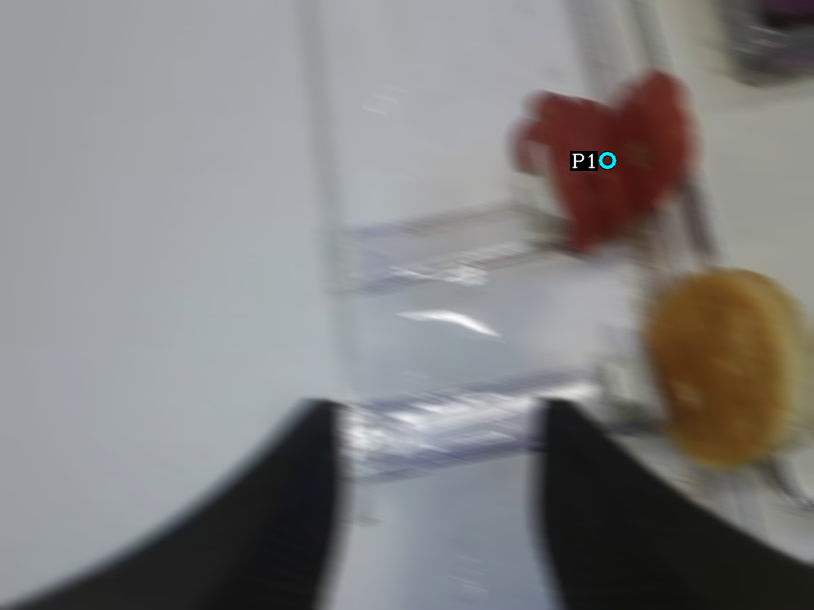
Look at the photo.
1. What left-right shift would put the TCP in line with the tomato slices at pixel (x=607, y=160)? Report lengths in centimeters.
8.3 right
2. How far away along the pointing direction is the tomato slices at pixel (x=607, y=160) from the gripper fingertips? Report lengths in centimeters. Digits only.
21.6
